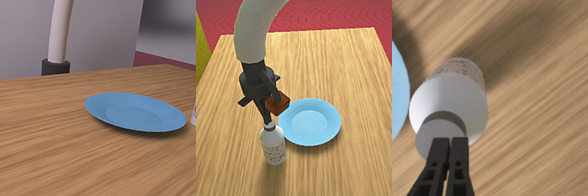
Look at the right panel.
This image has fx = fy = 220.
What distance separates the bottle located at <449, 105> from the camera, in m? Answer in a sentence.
The distance from the camera to the bottle located at <449, 105> is 0.143 m.
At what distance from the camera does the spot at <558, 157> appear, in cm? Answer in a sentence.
The estimated depth of the spot at <558, 157> from the camera is 30.1 cm.
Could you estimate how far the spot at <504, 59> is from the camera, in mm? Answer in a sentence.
The spot at <504, 59> sits 253 mm from the camera.
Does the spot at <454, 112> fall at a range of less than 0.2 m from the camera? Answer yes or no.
Yes
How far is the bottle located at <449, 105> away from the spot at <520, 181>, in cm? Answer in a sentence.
The direct distance between the bottle located at <449, 105> and the spot at <520, 181> works out to 20.8 cm.
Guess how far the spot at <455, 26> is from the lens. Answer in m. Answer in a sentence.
The spot at <455, 26> sits 0.237 m from the camera.
